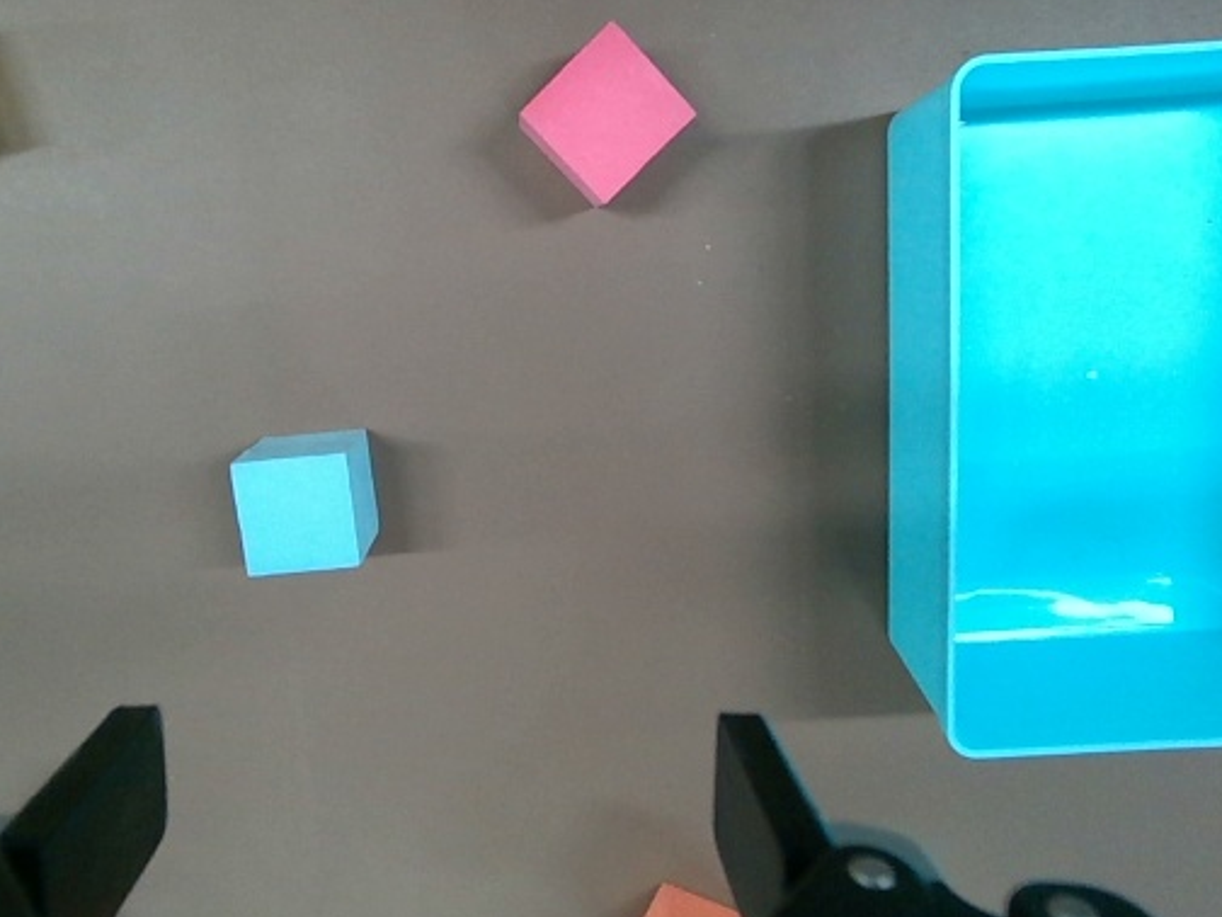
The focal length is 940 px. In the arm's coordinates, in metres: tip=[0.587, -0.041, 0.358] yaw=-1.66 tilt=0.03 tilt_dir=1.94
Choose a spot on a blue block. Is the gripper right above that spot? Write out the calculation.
Blue block: pixel (306, 510)
Spot straight below the gripper: (504, 414)
Offset right in the picture ≈ -0.097 m
Offset up in the picture ≈ -0.038 m
Picture right, in the arm's axes = (cos(yaw), sin(yaw)) = (cos(-1.66), sin(-1.66)) = (-0.089, -0.996)
Picture up, in the arm's axes = (-sin(yaw), cos(yaw)) = (0.996, -0.089)
Move = offset right × picture right + offset up × picture up = -0.097 × (-0.089, -0.996) + (-0.038) × (0.996, -0.089) = (-0.029, 0.100) m
New position = tip + move = (0.587, -0.041) + (-0.029, 0.100) = (0.558, 0.059) m
Length of the move = √((-0.029)² + 0.100²) = 0.104 m
Lined up (within 0.02 m)? 0.104 ≥ 0.02, so no
